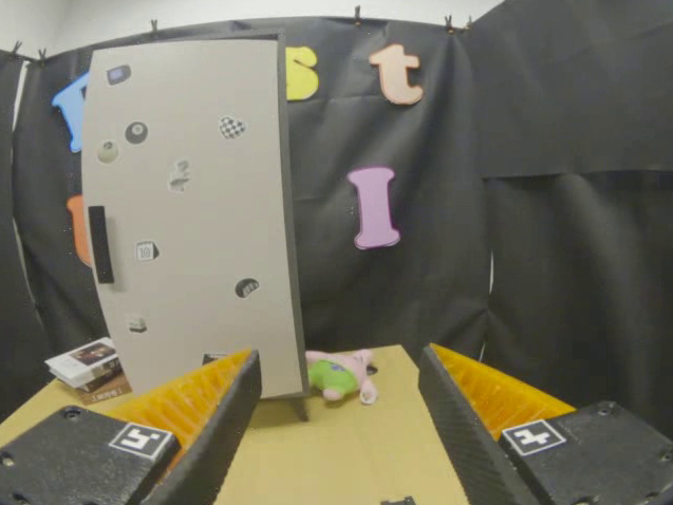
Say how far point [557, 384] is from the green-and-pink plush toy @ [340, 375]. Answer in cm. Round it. approx 76 centimetres
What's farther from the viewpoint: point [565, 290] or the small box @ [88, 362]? Probably point [565, 290].
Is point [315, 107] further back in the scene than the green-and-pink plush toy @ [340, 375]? Yep.
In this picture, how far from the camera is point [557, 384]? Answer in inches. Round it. Roughly 35 inches.
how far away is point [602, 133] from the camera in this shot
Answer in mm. 626 millimetres from the camera.
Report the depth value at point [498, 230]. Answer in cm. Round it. That's 119 centimetres.
